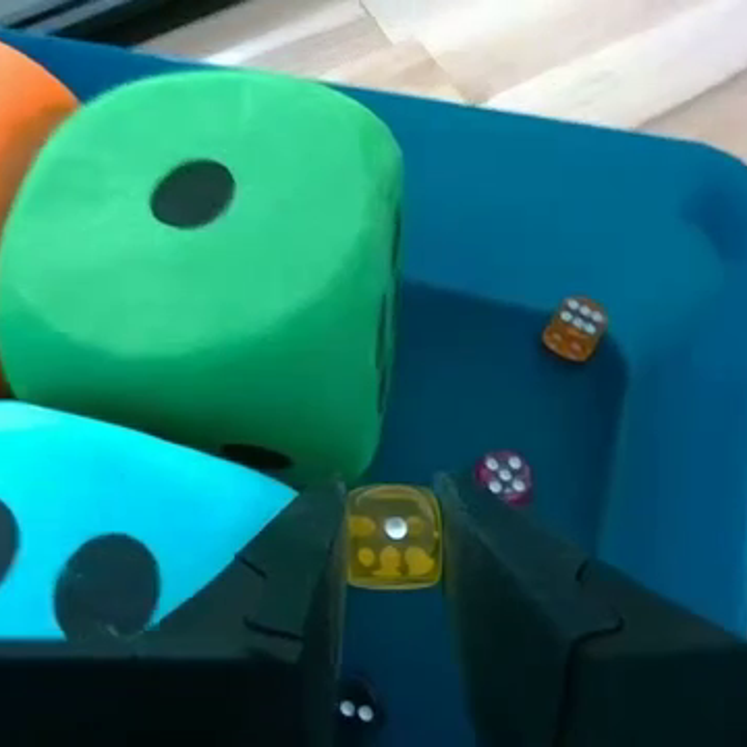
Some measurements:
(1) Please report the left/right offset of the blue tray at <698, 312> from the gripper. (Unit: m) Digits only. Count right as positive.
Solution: +0.080
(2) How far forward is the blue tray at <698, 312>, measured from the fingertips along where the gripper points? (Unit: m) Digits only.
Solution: 0.065
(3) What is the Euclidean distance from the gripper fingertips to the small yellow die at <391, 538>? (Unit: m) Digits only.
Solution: 0.013
